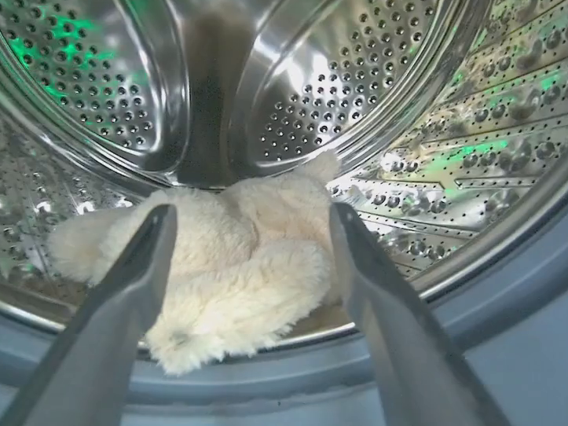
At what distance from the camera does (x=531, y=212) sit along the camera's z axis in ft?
0.564

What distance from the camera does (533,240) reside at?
172 millimetres

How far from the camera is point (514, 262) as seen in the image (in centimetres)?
17.5

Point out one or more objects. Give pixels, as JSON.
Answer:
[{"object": "toy", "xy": [232, 273]}]

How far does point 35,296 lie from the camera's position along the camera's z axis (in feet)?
0.607

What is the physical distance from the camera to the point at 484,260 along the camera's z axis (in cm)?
18.5

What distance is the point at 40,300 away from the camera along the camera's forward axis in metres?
0.185

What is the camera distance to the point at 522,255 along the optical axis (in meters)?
0.173
